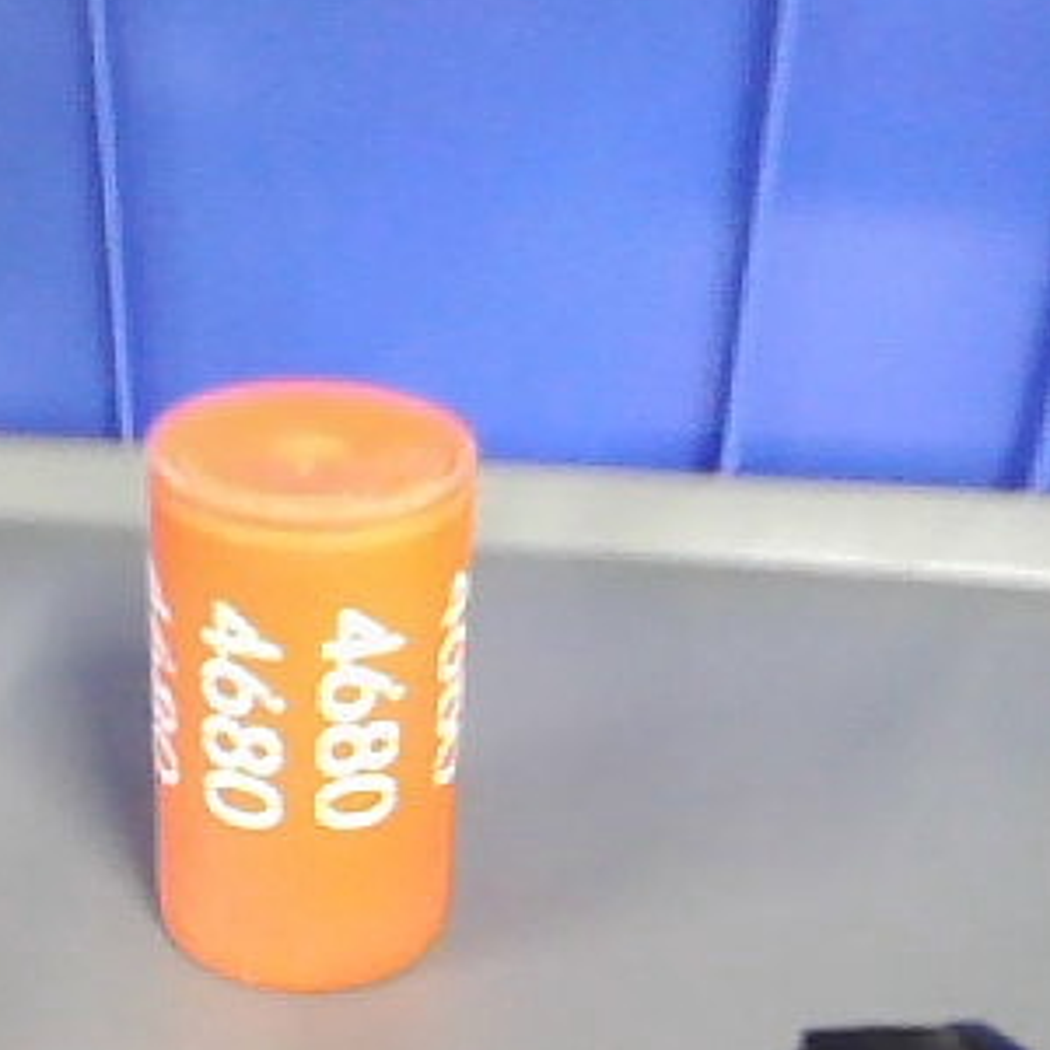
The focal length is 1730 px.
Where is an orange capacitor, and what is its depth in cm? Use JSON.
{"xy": [309, 687], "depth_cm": 23.4}
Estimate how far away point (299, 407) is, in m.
0.252
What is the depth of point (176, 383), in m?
0.398
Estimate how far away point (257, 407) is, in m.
0.250
